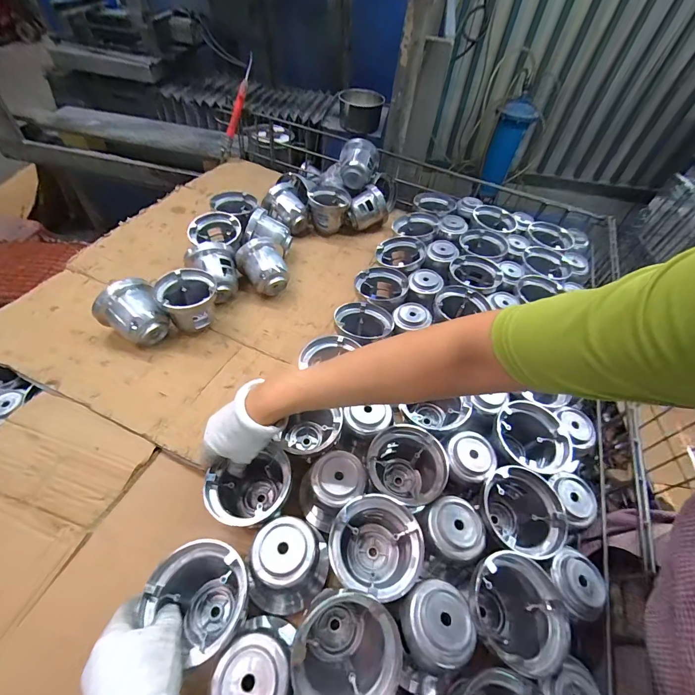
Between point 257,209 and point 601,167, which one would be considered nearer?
point 257,209

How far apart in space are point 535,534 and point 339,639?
247 millimetres

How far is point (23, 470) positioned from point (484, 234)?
0.834 meters

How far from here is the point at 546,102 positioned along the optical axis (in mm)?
1854

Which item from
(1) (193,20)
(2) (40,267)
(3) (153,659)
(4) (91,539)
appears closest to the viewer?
(3) (153,659)

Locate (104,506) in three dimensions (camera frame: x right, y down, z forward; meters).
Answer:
(-0.296, 0.193, 0.429)

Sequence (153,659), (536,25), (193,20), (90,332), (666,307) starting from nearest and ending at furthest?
(666,307)
(153,659)
(90,332)
(193,20)
(536,25)

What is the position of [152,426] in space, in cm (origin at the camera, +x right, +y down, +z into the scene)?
(-27.2, 11.0, 49.4)

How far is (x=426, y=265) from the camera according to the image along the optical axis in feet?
2.229

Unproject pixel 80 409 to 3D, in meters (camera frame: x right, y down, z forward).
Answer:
(-0.372, 0.086, 0.493)

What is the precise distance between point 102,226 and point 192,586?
157.7 centimetres

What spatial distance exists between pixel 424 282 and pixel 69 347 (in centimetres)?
59.0

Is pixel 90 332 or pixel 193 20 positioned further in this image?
pixel 193 20

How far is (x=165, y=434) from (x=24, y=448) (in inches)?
6.43

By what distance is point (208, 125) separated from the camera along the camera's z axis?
49.37 inches

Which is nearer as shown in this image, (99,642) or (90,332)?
(99,642)

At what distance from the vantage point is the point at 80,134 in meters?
1.201

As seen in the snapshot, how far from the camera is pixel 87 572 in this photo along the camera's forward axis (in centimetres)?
38.4

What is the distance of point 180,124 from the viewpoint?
4.140ft

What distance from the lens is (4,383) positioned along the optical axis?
0.535 m

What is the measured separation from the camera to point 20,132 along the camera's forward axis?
119.2 cm

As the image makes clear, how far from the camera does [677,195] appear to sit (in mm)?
950

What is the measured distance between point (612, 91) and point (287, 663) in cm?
273.6
